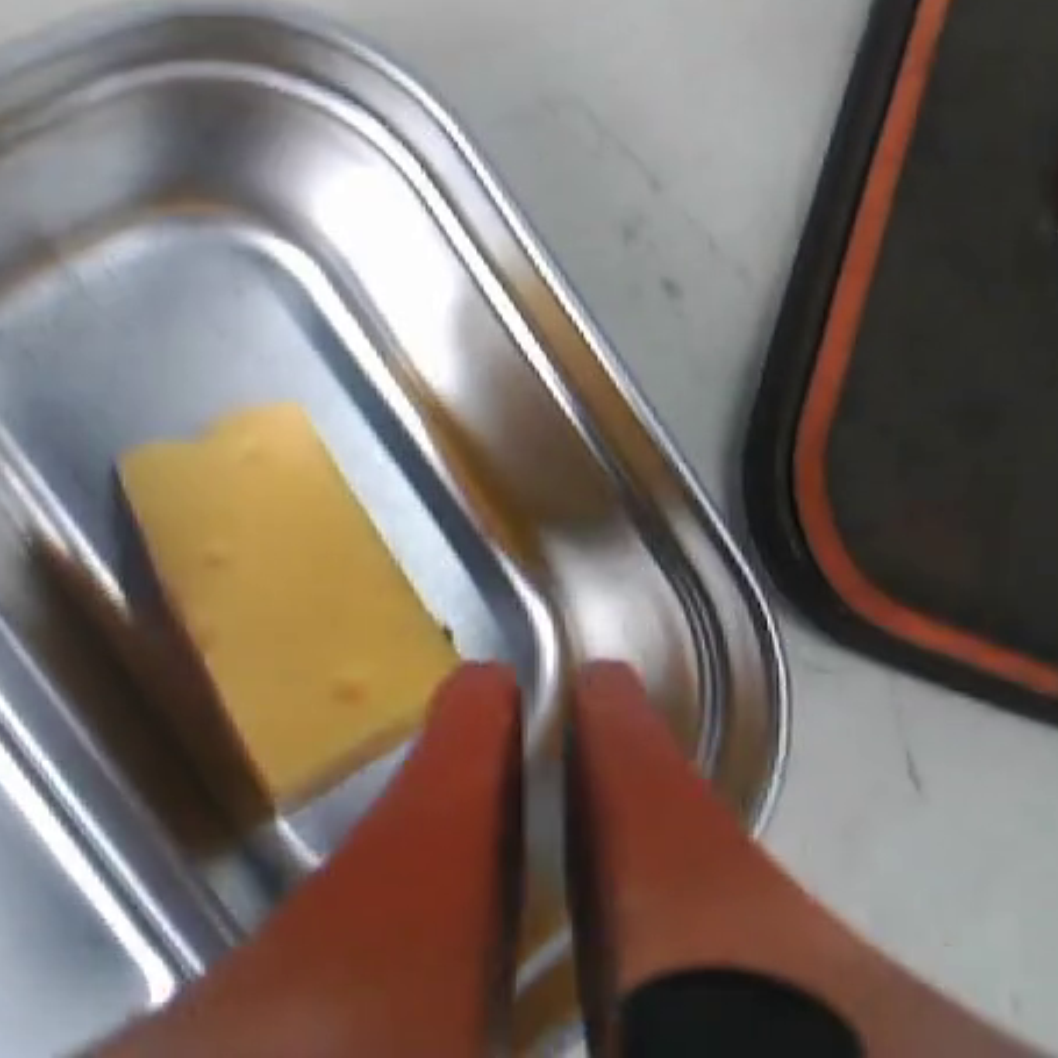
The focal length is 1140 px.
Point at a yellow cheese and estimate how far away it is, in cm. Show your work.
Location: (326, 656)
Edge pixels: (189, 639), (379, 540)
Span in pixels = sqrt((379 - 189)**2 + (639 - 540)**2) = 214 px
Actual span ~ 3.2 cm
Depth = focal length * actual span / span in pixels = 1140 * 3.2 / 214 = 17.0 cm
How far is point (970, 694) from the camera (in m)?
0.251
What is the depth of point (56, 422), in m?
0.196
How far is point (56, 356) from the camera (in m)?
0.197
